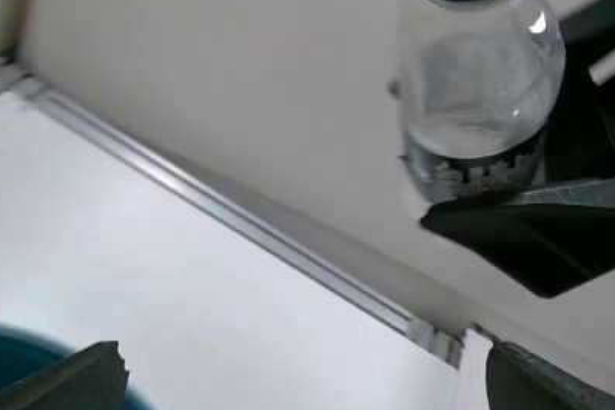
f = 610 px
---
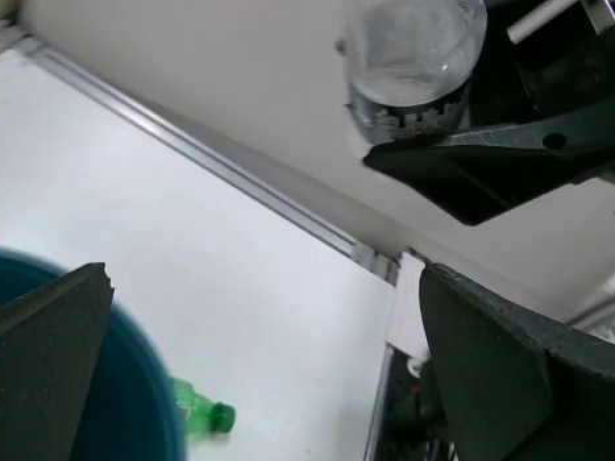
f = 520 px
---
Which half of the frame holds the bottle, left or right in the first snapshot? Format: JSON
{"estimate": "right"}
